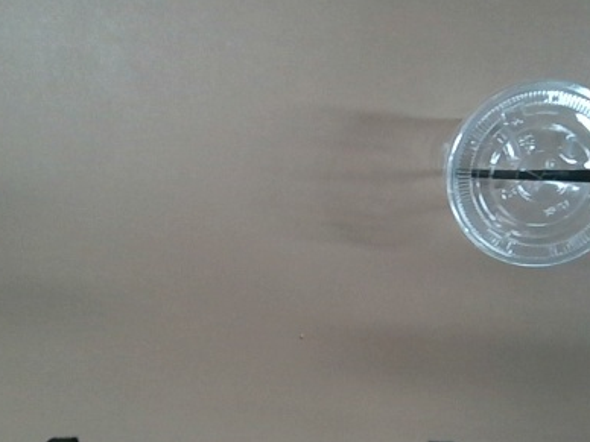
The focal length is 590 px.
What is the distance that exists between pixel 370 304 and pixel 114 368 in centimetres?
22.2

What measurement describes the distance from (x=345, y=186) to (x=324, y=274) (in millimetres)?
72

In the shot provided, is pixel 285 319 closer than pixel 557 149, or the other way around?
pixel 557 149

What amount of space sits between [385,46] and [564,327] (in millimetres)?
262

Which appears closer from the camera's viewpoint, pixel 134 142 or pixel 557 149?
pixel 557 149

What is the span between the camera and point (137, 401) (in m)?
0.50

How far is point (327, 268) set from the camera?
468 millimetres

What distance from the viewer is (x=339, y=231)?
0.46 metres

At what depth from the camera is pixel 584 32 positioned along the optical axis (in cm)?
42.9

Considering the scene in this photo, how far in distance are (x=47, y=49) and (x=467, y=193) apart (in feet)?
1.10

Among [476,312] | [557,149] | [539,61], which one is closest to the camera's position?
[557,149]

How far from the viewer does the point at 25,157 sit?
47.1cm

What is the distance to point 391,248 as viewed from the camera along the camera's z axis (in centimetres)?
46.3

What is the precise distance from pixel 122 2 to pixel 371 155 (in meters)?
0.22

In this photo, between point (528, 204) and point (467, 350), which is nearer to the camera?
point (528, 204)

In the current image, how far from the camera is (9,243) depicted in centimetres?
48.3

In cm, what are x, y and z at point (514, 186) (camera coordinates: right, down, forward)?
(11.7, -1.8, 31.2)

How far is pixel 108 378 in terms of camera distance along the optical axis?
1.627 feet

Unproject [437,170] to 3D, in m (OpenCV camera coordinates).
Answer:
(0.109, -0.038, 0.452)

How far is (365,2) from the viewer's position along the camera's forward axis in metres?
0.44

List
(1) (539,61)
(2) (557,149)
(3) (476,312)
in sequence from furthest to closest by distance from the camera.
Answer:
1. (3) (476,312)
2. (1) (539,61)
3. (2) (557,149)

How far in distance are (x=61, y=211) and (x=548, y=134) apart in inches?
14.34

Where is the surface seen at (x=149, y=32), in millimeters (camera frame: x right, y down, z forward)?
(-110, -142, 449)
